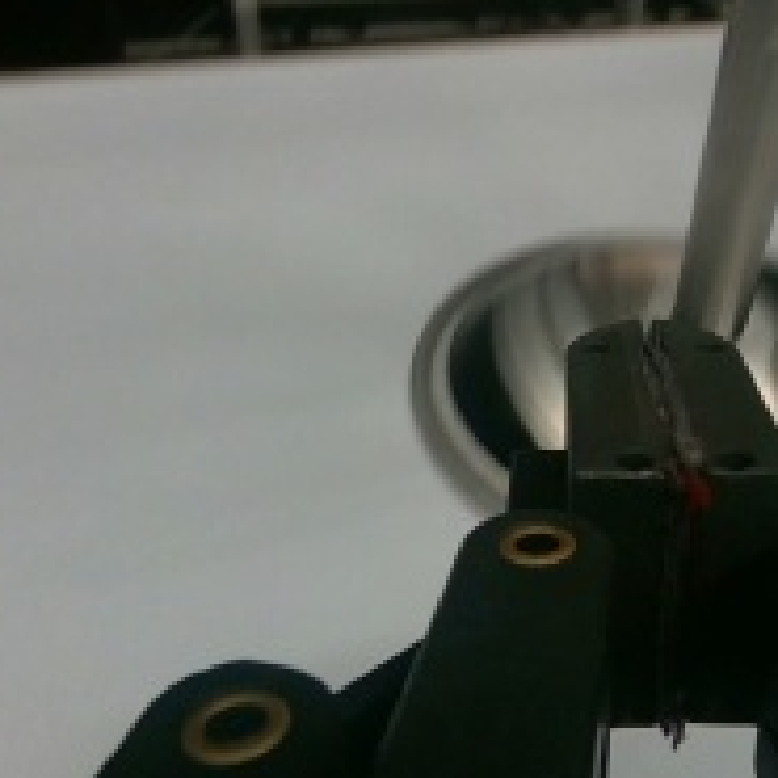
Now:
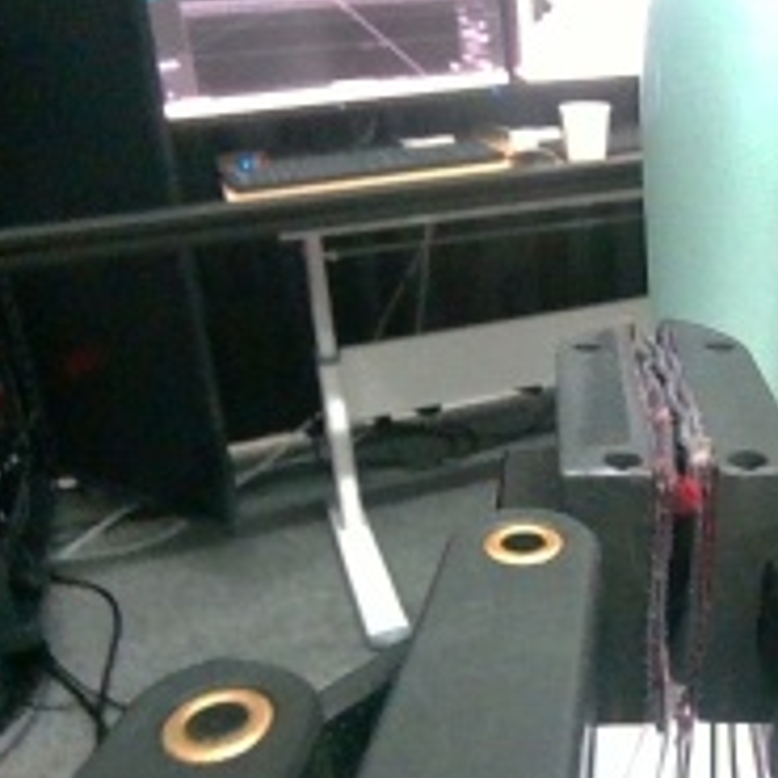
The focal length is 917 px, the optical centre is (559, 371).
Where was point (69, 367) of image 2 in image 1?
out of view
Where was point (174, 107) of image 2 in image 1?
out of view
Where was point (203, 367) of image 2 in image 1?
out of view
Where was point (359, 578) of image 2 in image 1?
hidden
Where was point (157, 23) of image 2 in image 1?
out of view
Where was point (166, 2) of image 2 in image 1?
out of view
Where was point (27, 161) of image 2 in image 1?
out of view
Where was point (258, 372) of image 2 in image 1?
out of view
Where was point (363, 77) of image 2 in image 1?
out of view
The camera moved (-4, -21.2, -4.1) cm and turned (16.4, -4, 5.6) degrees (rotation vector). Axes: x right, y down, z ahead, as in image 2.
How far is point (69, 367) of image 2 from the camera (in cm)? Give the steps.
Match in image 1: out of view, so can't triangulate
Depth by eye ≈ 179.9 cm
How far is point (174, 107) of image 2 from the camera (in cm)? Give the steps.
Match in image 1: out of view, so can't triangulate
Depth by eye ≈ 142.0 cm
